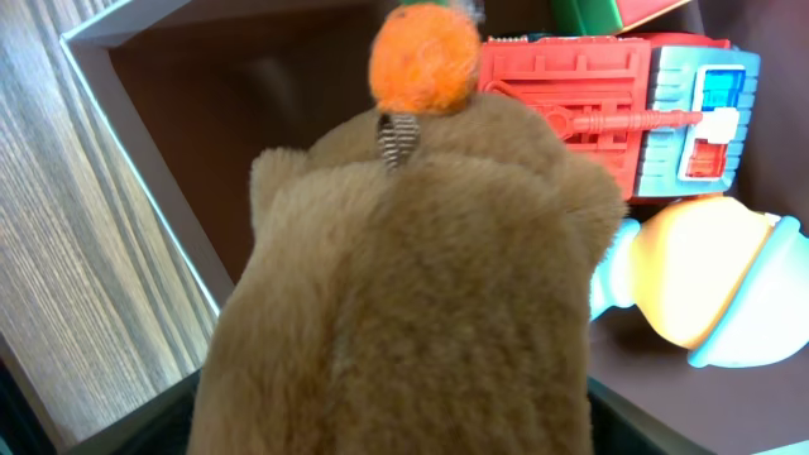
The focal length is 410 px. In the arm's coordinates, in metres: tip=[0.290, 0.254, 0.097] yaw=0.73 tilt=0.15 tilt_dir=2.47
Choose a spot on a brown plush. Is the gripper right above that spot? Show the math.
Brown plush: at (400, 343)
Spot straight below the gripper: (407, 238)
Offset right in the image ≈ 0.001 m
Offset up in the image ≈ 0.026 m (measured in the arm's xy plane; from this camera angle, the point appears below the landing spot)
Image right, in the arm's axes = (cos(yaw), sin(yaw)) = (cos(0.73), sin(0.73)) = (0.745, 0.667)
Image up, in the arm's axes = (-sin(yaw), cos(yaw)) = (-0.667, 0.745)
Move = offset right × image right + offset up × image up = 0.001 × (0.745, 0.667) + 0.026 × (-0.667, 0.745) = (-0.017, 0.020) m
New position = tip + move = (0.290, 0.254) + (-0.017, 0.020) = (0.273, 0.274) m
Distance to move = √((-0.017)² + 0.020²) = 0.026 m
Lined up (within 0.02 m)? 0.026 ≥ 0.02, so no
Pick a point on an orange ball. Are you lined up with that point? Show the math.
Orange ball: at (422, 76)
Spot straight below the gripper: (407, 238)
Offset right in the image ≈ 0.004 m
Offset up in the image ≈ 0.065 m
Image right, in the arm's axes = (cos(yaw), sin(yaw)) = (cos(0.73), sin(0.73)) = (0.745, 0.667)
Image up, in the arm's axes = (-sin(yaw), cos(yaw)) = (-0.667, 0.745)
Move = offset right × image right + offset up × image up = 0.004 × (0.745, 0.667) + 0.065 × (-0.667, 0.745) = (-0.040, 0.051) m
New position = tip + move = (0.290, 0.254) + (-0.040, 0.051) = (0.250, 0.305) m
Distance to move = √((-0.040)² + 0.051²) = 0.065 m
Lined up (within 0.02 m)? 0.065 ≥ 0.02, so no
